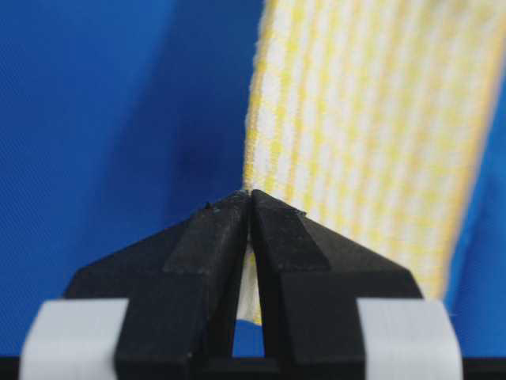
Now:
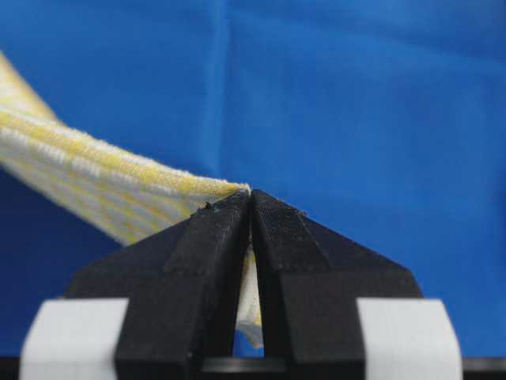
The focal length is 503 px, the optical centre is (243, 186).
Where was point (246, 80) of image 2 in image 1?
out of view
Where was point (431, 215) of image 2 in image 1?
out of view
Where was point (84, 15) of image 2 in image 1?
out of view
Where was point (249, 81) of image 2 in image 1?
out of view
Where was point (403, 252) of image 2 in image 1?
out of view
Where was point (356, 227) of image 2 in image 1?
out of view
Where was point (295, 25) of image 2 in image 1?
out of view
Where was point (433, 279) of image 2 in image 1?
out of view
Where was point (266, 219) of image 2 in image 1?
on the gripper
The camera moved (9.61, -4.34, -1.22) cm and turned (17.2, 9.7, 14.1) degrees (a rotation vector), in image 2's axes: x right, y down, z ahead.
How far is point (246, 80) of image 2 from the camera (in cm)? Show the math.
Match in image 1: out of view, so can't triangulate
Estimated depth ≈ 33.8 cm
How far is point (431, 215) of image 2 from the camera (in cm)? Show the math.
Match in image 1: out of view, so can't triangulate
Estimated depth ≈ 33.9 cm
